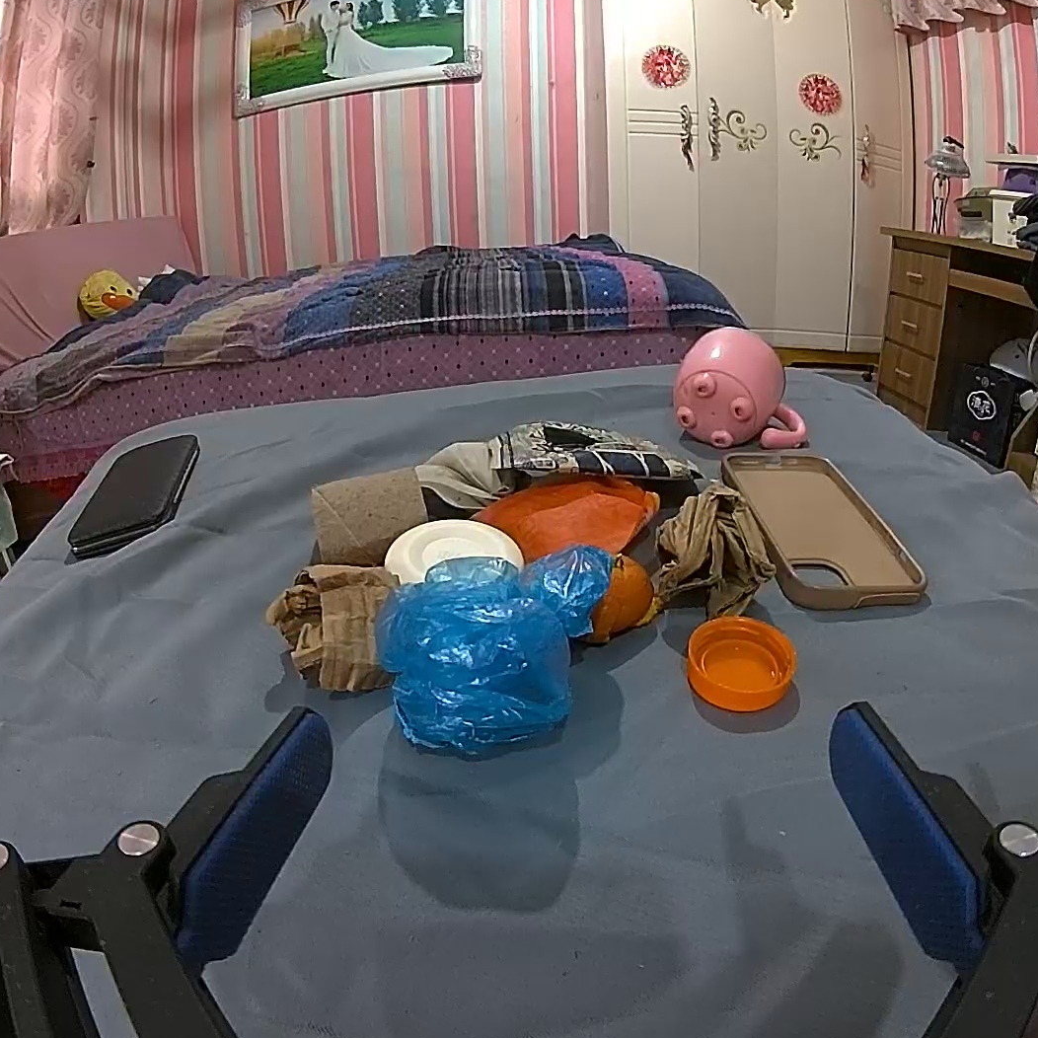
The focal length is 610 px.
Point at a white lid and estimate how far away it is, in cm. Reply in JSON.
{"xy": [420, 549], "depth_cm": 25.7}
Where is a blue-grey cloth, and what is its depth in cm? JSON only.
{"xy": [624, 953], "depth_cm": 12.8}
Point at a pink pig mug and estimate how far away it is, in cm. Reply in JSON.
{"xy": [727, 393], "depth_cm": 39.6}
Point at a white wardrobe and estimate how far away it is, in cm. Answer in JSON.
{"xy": [750, 179], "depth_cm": 231.2}
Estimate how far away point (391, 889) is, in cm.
14.3
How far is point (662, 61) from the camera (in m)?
2.02
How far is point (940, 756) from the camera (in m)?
0.17
